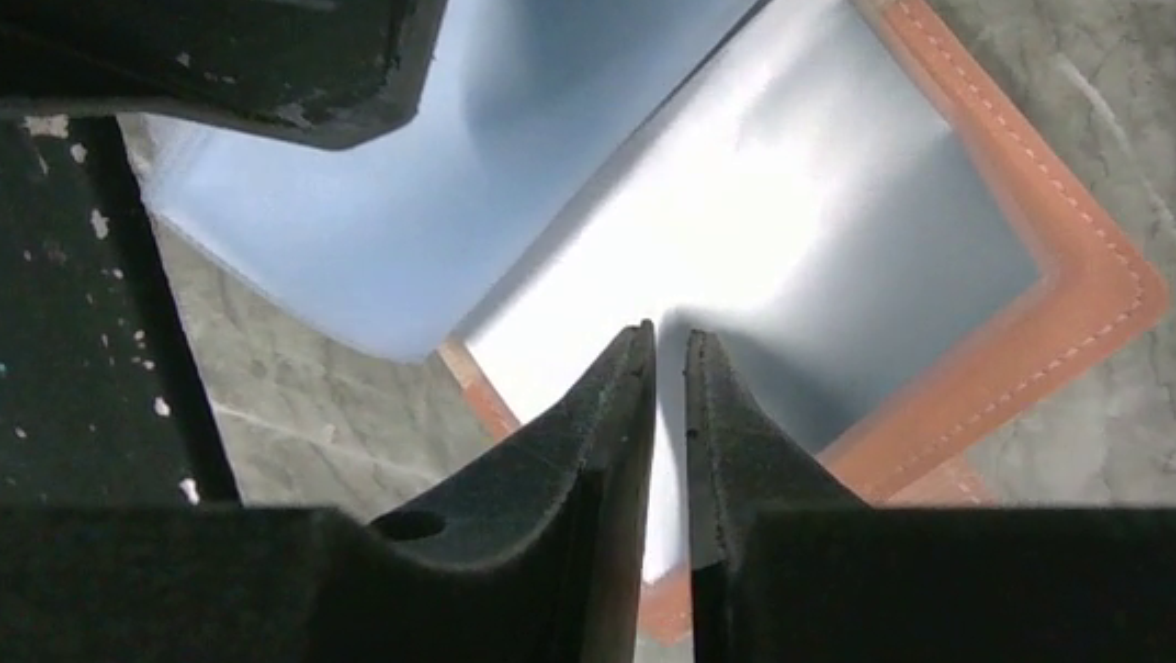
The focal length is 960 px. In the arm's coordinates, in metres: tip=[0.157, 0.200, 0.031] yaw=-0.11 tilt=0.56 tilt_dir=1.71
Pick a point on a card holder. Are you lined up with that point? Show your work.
Card holder: at (812, 205)
Spot straight below the gripper: (692, 284)
Gap right in the image ~ 0.021 m
Gap up in the image ~ 0.019 m
Image right, in the arm's axes = (cos(yaw), sin(yaw)) = (cos(-0.11), sin(-0.11)) = (0.994, -0.110)
Image up, in the arm's axes = (-sin(yaw), cos(yaw)) = (0.110, 0.994)
Move = gap right * image right + gap up * image up = 0.021 * (0.994, -0.110) + 0.019 * (0.110, 0.994) = (0.023, 0.017) m
New position = tip + move = (0.157, 0.200) + (0.023, 0.017) = (0.180, 0.217) m
Length of the move = sqrt(0.023**2 + 0.017**2) = 0.029 m
Lined up (within 0.02 m)? 0.029 >= 0.02, so no
